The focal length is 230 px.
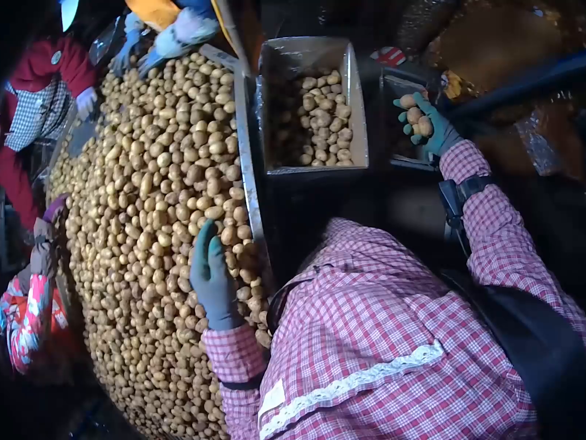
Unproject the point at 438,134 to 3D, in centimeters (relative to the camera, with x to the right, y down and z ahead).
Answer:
(27.9, -17.2, 35.1)

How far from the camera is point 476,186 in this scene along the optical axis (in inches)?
11.32

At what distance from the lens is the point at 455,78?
82.8 cm

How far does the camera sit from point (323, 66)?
0.62 m

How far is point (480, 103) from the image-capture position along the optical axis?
788 mm

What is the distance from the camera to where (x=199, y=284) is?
318mm

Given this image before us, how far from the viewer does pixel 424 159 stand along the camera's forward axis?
60.8 cm

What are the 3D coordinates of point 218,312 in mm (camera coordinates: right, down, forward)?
(-117, 138, 310)

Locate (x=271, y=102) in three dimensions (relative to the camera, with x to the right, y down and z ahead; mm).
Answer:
(-76, -356, 621)

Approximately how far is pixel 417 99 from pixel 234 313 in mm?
520

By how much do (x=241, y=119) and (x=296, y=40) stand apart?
0.950 ft

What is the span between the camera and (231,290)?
32.6 cm

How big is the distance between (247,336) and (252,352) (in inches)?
1.17

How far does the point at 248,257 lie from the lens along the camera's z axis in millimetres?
460

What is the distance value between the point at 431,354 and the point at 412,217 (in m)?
1.31

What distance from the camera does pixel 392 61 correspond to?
1.11 meters
